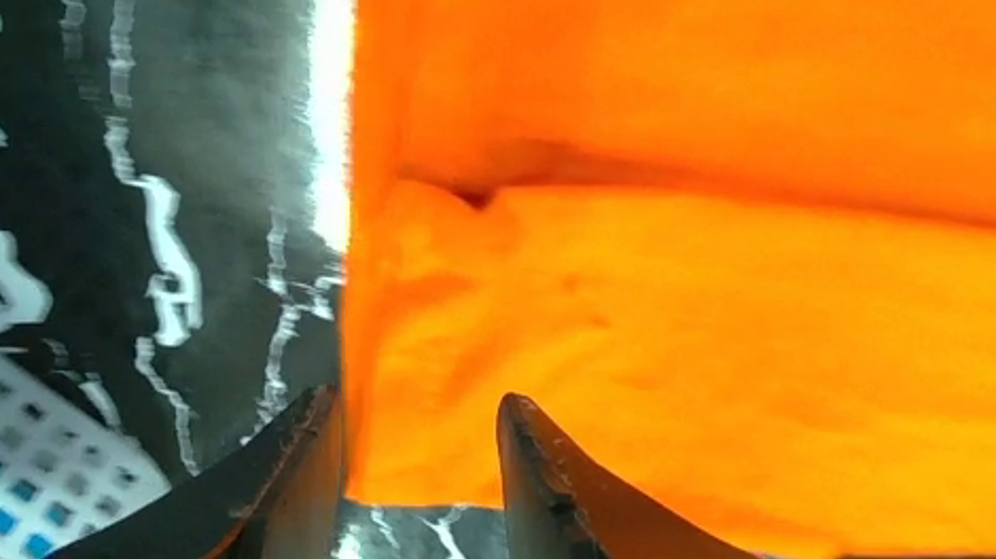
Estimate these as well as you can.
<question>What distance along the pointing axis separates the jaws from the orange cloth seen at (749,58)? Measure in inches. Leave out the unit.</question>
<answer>2.7</answer>
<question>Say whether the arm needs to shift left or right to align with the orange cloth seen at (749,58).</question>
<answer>right</answer>
